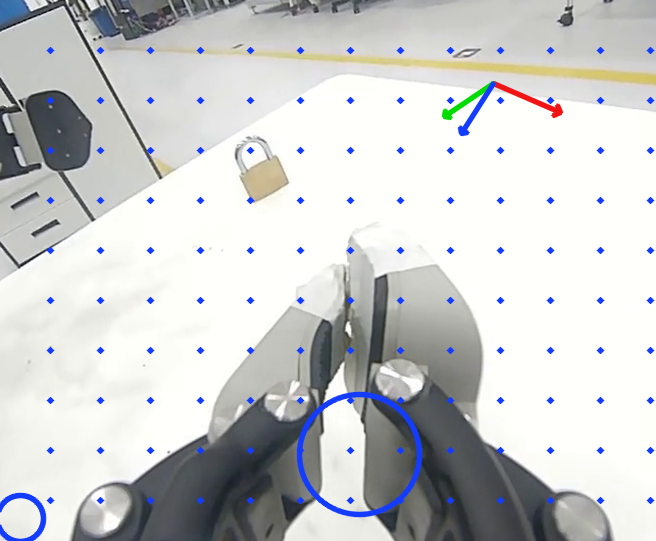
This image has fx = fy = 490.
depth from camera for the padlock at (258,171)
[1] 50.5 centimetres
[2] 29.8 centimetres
1
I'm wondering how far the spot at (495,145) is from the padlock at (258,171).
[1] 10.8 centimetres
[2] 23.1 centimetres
2
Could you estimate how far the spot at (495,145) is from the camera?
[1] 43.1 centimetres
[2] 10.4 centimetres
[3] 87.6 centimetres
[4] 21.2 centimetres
1
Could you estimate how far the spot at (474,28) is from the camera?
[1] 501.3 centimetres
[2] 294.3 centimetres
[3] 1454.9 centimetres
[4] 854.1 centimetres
2
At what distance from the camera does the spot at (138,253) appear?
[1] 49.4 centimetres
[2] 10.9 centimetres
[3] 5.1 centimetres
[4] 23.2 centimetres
1
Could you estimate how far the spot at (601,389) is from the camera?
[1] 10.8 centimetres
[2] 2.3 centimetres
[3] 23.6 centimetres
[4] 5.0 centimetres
3
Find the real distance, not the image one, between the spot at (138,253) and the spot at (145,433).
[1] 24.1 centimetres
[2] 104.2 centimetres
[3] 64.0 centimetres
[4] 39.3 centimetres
1
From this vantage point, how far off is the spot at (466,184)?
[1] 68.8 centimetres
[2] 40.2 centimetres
2
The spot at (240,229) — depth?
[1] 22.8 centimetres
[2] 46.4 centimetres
2
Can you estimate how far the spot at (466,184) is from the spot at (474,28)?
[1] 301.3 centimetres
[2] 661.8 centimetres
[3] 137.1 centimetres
1
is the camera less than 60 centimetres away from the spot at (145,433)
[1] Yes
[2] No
1
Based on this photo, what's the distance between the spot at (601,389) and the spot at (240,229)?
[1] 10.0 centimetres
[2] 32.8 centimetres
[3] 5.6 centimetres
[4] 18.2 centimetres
2
